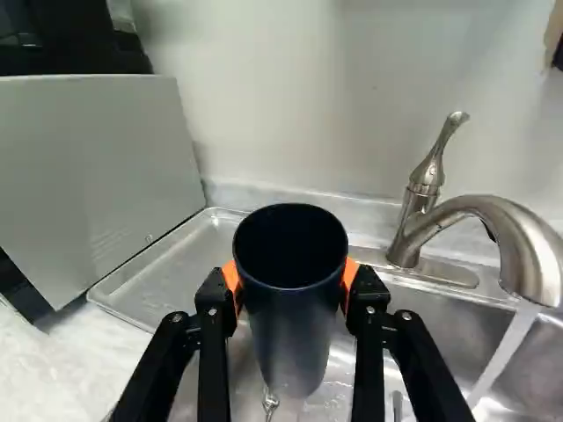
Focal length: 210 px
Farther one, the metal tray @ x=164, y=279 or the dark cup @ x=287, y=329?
the metal tray
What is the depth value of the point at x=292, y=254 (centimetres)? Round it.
18 cm
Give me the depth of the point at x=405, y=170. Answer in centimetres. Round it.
42 cm
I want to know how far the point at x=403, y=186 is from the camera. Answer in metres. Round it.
0.44 m
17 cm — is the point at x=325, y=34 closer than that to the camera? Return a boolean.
false
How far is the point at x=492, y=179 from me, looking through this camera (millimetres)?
380 mm
